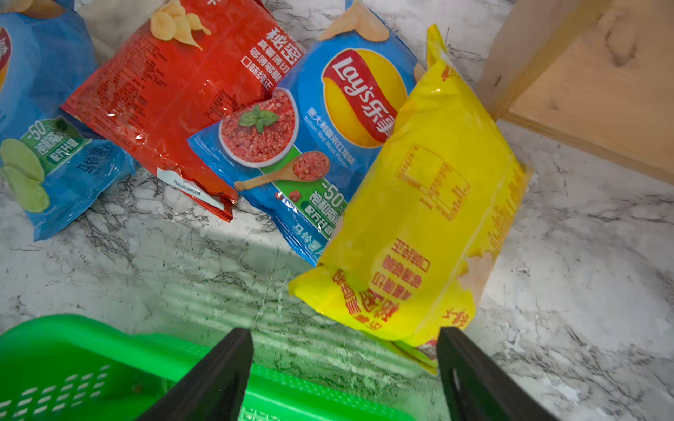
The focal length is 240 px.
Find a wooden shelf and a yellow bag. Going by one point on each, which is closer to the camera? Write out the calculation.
Wooden shelf: pixel (602, 91), depth: about 18.5 cm
Yellow bag: pixel (429, 205), depth: about 14.9 cm
Comparison: 14.9 < 18.5
Closer: yellow bag
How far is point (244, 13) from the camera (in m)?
0.210
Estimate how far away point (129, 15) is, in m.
0.308
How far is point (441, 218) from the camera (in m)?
0.153
